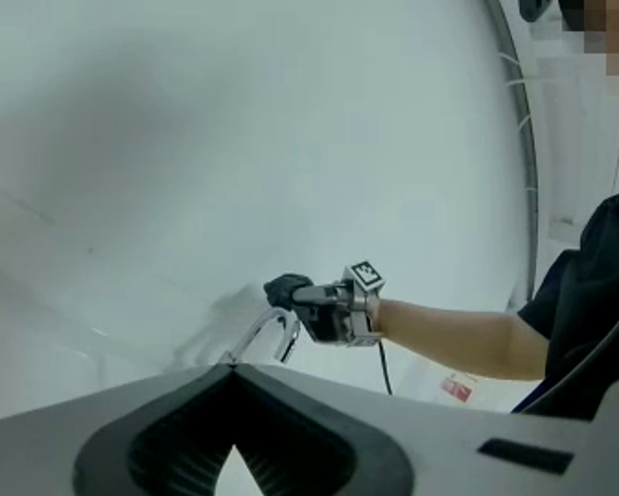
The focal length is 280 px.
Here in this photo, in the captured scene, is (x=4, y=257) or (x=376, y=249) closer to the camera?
(x=4, y=257)

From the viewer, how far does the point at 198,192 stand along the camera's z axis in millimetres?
467

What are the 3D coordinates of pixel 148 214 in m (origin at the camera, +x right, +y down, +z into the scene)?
(-0.270, -0.055, 0.417)

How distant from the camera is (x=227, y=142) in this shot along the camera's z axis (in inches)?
18.92

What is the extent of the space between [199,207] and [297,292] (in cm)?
24.3

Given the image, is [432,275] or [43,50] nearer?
[43,50]

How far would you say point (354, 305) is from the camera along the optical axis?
0.522m

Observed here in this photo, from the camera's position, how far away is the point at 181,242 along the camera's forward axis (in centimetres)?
46.9

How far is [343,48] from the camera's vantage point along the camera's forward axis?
1.993ft

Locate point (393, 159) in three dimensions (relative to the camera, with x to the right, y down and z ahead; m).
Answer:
(0.249, -0.251, 0.807)

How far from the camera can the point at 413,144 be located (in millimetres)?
864

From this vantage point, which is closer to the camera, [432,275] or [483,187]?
[432,275]

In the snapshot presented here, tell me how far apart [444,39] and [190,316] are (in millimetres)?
1275

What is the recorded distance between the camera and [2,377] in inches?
9.80

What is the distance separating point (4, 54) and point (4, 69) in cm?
2.5

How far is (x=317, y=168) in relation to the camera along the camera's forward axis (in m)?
0.632

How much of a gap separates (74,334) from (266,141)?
1.672 feet
